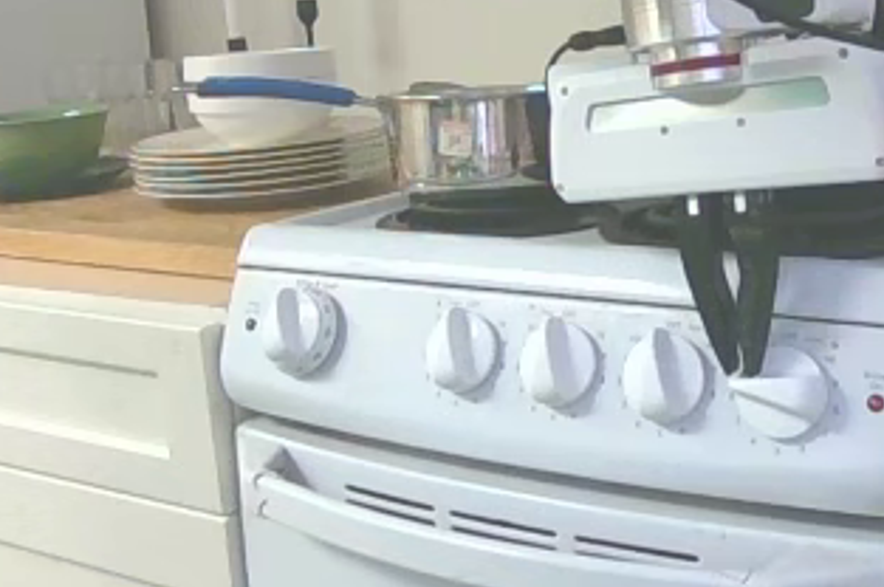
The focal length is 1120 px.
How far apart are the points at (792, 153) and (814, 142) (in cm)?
1.3
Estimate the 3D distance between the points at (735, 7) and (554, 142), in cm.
14.1
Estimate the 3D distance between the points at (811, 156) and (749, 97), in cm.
4.5
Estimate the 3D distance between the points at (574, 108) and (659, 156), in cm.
5.9
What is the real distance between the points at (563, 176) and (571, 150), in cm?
1.6
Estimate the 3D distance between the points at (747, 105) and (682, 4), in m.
0.06
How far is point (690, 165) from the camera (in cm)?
59.0
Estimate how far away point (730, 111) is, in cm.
57.7
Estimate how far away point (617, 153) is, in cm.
61.4
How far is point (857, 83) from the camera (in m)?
0.53
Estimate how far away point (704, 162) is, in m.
0.59
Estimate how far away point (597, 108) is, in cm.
62.1
